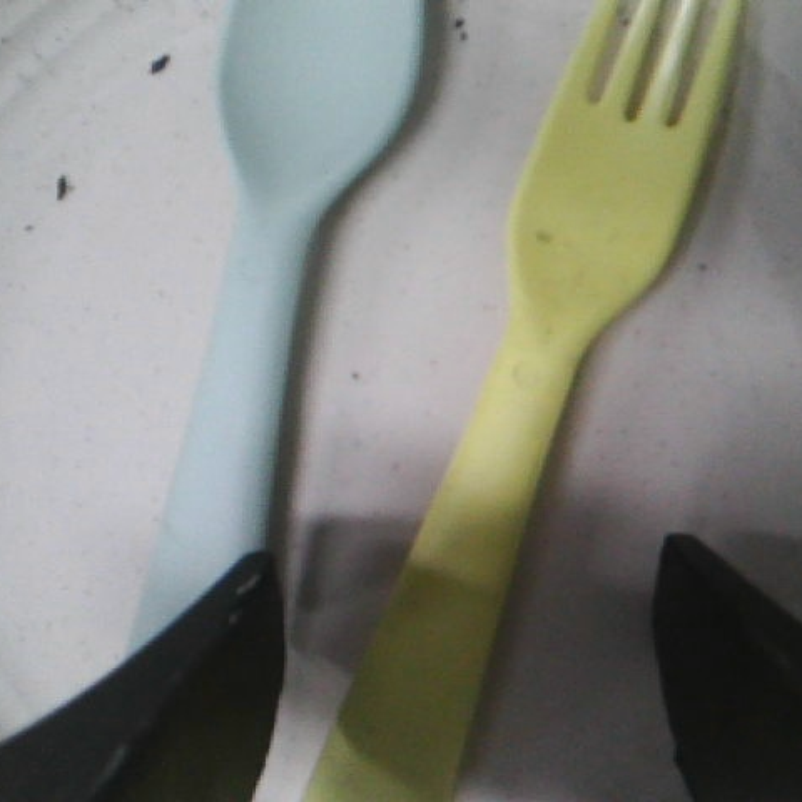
Horizontally, the fork located at x=615, y=159 is offset from the gripper to the right.
The gap from the gripper tips to the plate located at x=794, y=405 is around 0.05 metres.
To be level with the fork located at x=615, y=159, the gripper must still advance 0.02 metres.
In the gripper's frame, the pale blue spoon located at x=319, y=74 sits relative to its pointing line, up or down, at 0.07 metres up.
For the fingers to point right at the fork located at x=615, y=159, the wrist-cam view says move up.
With respect to the fingers, the pale blue spoon located at x=319, y=74 is located on the left.
